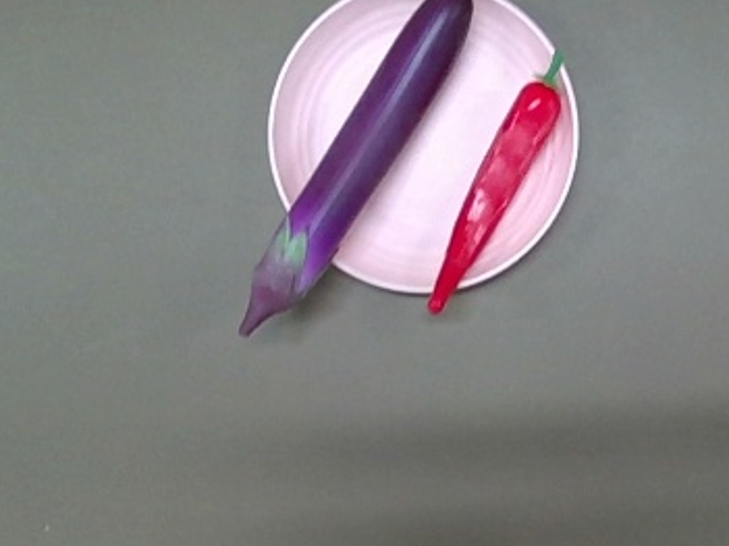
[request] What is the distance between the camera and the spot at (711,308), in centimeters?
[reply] 51.0
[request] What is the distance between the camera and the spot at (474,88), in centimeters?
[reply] 53.5
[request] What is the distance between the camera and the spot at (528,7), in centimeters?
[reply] 53.4
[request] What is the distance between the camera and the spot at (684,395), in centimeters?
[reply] 51.3
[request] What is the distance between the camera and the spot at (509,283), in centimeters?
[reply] 53.5
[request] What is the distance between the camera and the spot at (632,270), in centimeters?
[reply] 52.0
